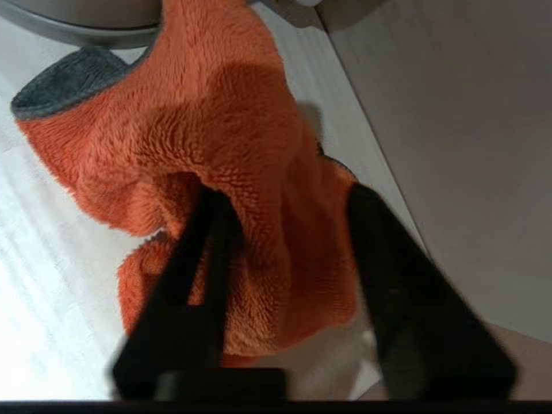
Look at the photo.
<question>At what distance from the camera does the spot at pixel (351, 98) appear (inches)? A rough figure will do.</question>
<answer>About 8 inches from the camera.</answer>
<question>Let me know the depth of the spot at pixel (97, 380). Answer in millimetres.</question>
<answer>The depth is 168 millimetres.</answer>
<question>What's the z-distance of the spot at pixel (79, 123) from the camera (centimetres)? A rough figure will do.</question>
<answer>Close to 13 centimetres.</answer>
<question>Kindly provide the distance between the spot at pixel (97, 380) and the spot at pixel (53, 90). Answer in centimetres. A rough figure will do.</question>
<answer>That's roughly 13 centimetres.</answer>
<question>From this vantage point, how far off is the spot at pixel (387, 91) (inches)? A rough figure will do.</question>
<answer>It's roughly 7 inches from the lens.</answer>
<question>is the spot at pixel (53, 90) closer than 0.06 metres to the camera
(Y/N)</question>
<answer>N.</answer>
